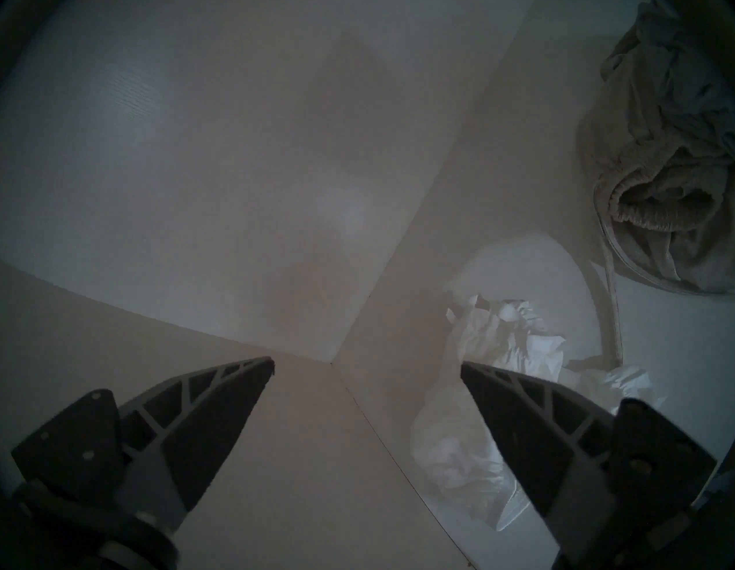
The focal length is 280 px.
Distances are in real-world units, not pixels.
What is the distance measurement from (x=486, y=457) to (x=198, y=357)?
354mm

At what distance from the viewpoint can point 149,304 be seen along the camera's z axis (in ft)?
1.145

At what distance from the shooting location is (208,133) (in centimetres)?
31.7

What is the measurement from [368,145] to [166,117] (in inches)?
10.90

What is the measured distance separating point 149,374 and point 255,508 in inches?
7.03

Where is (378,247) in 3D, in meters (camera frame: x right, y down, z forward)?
(0.022, -0.068, 0.502)

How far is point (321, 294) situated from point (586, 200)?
397 millimetres

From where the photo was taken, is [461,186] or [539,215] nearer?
[539,215]

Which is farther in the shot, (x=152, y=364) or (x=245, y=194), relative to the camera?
(x=245, y=194)

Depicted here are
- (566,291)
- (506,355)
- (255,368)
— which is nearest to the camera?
(255,368)

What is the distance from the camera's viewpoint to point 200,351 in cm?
35.8

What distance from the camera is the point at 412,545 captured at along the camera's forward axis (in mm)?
245

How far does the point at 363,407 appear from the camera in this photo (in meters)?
0.447

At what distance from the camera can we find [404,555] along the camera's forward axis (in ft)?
0.752

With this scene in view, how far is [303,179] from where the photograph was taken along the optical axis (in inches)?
15.57

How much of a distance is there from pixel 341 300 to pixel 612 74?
51.9 cm

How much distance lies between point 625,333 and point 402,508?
0.296 metres

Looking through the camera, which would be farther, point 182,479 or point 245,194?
point 245,194

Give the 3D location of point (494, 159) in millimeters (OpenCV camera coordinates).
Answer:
(196, -193, 412)

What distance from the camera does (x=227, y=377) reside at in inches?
3.31

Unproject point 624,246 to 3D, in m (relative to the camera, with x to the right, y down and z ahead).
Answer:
(0.238, -0.035, 0.225)

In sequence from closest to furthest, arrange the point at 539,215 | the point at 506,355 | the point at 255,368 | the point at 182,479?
1. the point at 182,479
2. the point at 255,368
3. the point at 506,355
4. the point at 539,215

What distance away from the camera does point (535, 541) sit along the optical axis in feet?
0.691
